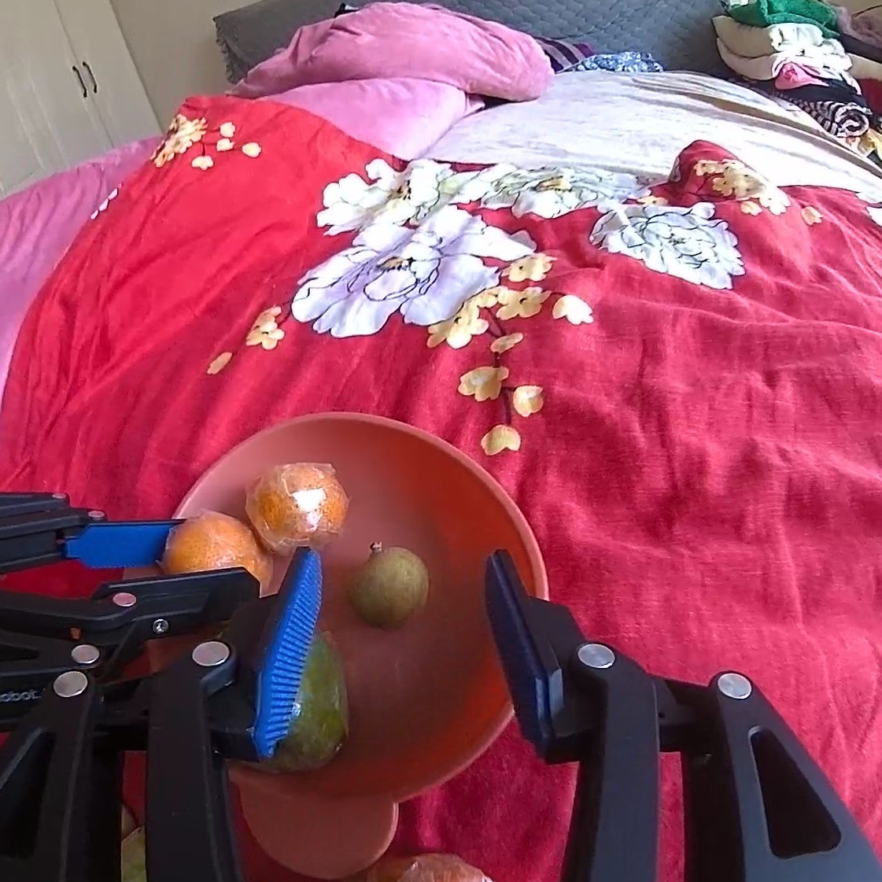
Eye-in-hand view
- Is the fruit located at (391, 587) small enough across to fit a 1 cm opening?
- no
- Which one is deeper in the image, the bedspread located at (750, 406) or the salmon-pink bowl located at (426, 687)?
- the bedspread
